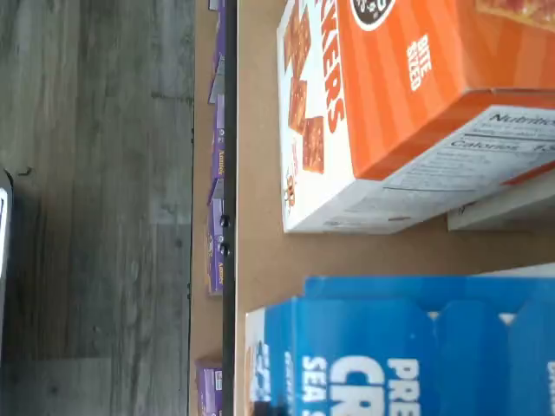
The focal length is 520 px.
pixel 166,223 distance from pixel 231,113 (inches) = 27.1
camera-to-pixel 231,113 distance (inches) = 14.8
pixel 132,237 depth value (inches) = 39.8
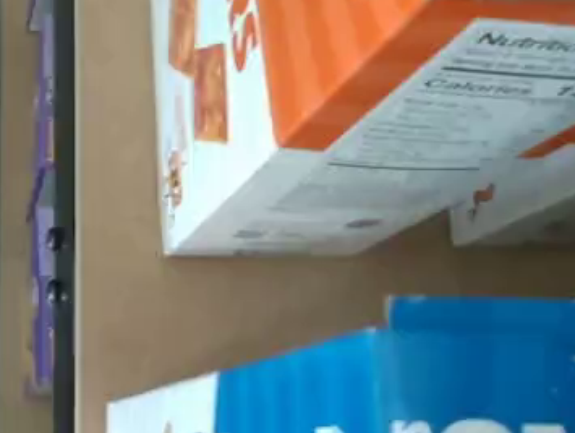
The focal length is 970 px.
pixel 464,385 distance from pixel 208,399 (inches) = 3.5
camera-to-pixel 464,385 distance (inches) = 5.0
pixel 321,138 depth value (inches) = 8.5
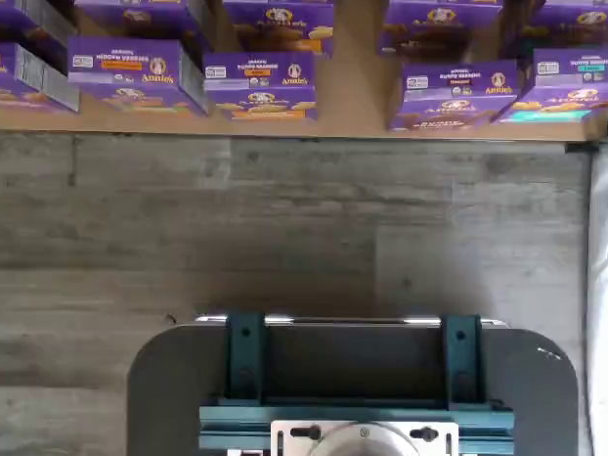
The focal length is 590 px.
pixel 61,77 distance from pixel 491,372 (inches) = 28.0
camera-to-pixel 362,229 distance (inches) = 39.1
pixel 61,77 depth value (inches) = 34.3
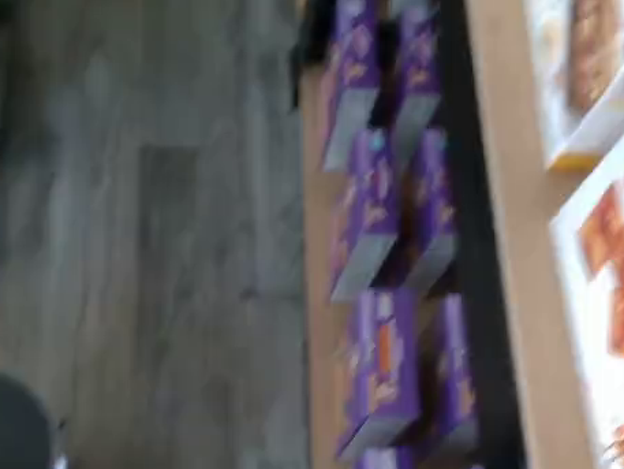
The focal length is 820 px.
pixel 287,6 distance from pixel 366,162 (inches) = 22.4
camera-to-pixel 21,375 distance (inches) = 42.1
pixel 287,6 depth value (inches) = 56.2
